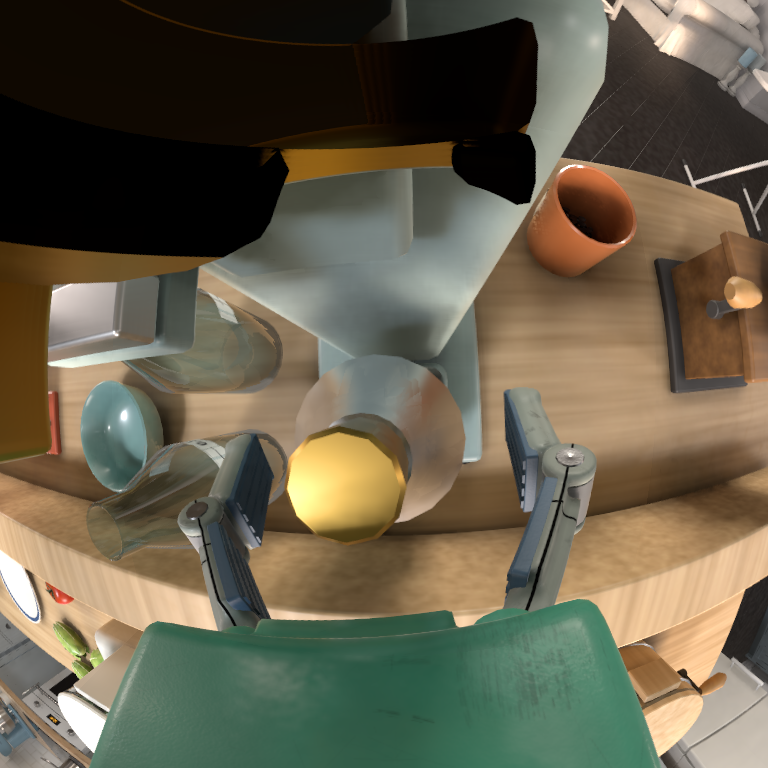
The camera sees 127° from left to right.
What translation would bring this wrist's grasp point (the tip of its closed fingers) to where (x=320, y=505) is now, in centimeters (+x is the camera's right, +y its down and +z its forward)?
(-1.0, -0.2, -6.8)

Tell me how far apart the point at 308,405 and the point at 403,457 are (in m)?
0.049

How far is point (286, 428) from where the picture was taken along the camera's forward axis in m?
0.339

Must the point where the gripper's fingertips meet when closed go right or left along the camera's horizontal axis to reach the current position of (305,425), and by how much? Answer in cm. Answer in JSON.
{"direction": "left", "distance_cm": 2.3}

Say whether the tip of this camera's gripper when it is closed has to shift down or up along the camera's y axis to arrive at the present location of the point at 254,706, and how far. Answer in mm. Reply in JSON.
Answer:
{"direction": "down", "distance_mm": 16}

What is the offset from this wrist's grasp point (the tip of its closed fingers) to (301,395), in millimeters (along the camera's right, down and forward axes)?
(-81, -12, 214)

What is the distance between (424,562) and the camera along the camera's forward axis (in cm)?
26.0

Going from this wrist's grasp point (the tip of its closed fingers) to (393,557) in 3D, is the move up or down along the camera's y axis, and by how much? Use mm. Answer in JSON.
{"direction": "down", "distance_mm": 126}

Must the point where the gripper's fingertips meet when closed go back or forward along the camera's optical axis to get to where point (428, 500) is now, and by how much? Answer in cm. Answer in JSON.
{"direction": "back", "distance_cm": 2.1}

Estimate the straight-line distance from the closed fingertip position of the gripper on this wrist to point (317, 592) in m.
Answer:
0.163

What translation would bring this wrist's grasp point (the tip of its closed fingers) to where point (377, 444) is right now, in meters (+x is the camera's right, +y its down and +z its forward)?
(0.000, -0.013, -0.068)

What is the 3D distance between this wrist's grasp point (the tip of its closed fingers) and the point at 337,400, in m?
0.039

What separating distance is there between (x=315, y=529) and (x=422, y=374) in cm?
6.6

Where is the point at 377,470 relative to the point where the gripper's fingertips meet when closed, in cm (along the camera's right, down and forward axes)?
(0.0, -0.9, -6.8)

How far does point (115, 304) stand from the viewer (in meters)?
0.032

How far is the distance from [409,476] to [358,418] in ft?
0.062

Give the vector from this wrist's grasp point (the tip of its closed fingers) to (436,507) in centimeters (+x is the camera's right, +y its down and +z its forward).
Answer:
(5.3, 9.8, 19.9)

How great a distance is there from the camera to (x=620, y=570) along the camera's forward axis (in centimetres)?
19.0

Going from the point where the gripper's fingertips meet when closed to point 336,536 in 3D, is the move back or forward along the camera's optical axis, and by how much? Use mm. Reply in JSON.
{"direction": "back", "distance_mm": 68}

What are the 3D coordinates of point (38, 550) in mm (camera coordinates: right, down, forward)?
(-395, 190, 219)
